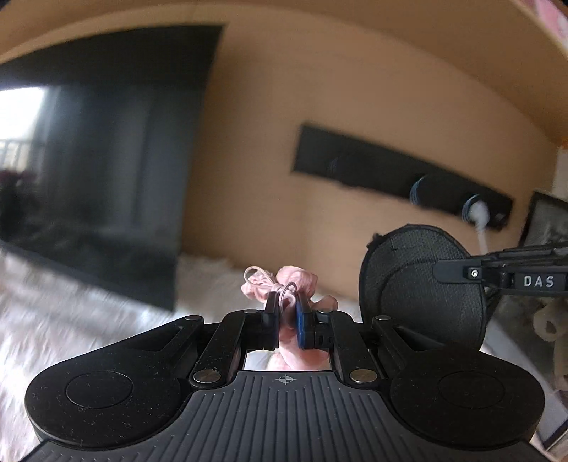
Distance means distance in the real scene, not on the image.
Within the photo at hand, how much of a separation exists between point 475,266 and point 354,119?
0.328m

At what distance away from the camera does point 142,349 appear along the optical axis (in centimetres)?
6.8

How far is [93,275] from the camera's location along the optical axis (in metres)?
0.349

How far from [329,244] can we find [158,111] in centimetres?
35.9

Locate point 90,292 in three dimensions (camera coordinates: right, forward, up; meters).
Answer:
(-0.362, 0.386, -0.108)

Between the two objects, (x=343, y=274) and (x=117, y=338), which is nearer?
(x=117, y=338)

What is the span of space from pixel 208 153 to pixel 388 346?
41.7 centimetres

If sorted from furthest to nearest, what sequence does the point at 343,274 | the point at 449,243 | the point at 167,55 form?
1. the point at 343,274
2. the point at 167,55
3. the point at 449,243

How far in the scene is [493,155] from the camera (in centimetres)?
41.1

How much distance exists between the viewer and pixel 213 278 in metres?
0.447

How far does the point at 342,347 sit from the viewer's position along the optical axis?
0.073 meters

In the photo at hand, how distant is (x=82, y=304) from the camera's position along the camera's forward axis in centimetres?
35.5

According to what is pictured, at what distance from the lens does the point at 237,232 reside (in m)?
0.467

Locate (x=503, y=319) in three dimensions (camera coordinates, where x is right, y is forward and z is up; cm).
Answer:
(48.5, 41.8, -18.9)

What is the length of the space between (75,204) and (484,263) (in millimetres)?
501

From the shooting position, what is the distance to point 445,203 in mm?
435

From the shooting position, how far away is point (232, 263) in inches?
19.04

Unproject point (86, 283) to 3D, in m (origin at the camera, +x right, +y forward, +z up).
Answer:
(-0.340, 0.353, -0.083)

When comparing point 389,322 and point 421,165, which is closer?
point 389,322

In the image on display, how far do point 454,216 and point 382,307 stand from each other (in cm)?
37.9

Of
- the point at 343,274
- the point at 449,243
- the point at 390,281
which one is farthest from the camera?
the point at 343,274

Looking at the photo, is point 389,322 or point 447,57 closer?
point 389,322

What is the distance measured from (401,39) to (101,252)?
2.023 feet
